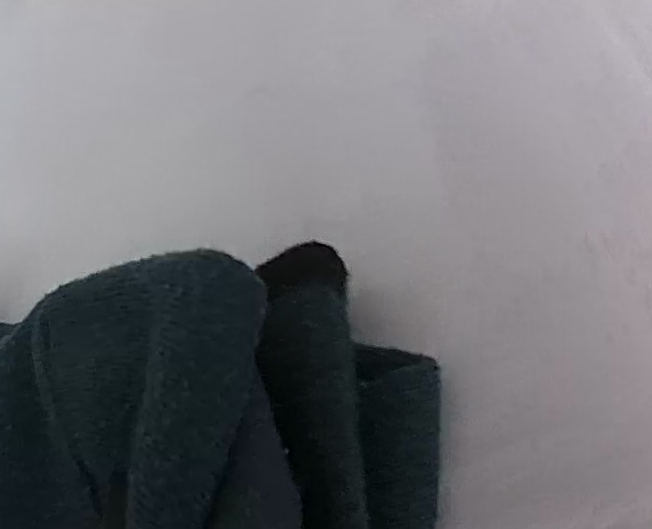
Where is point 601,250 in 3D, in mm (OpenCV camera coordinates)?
(60, -5, 115)

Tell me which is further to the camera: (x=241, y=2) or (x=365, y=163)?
(x=241, y=2)

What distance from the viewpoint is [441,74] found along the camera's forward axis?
0.155 meters

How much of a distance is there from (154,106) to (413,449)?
17.8cm

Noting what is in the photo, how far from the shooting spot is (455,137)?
0.145 m

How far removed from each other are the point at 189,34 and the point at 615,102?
177mm

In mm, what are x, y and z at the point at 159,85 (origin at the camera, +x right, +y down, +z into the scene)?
(-67, -78, 231)

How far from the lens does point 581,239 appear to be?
11.8cm

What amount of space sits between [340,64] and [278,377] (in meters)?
0.110

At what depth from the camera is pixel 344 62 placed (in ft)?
0.578

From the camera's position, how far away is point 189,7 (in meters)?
0.242

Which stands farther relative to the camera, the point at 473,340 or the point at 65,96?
the point at 65,96

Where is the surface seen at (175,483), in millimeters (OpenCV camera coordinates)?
(-23, 35, 84)

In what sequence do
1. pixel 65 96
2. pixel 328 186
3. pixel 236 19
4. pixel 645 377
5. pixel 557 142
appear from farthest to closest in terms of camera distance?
pixel 65 96 > pixel 236 19 > pixel 328 186 > pixel 557 142 > pixel 645 377

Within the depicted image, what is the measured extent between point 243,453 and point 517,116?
10.4 centimetres

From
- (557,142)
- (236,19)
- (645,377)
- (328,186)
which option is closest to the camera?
(645,377)

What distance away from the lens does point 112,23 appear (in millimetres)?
282

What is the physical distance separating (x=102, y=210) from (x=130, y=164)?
2.2 centimetres

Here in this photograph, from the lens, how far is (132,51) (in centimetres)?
25.6

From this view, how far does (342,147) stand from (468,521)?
0.344 ft

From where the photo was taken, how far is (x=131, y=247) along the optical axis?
19.9cm

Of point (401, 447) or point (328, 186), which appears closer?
point (401, 447)

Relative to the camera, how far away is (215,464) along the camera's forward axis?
0.087 metres
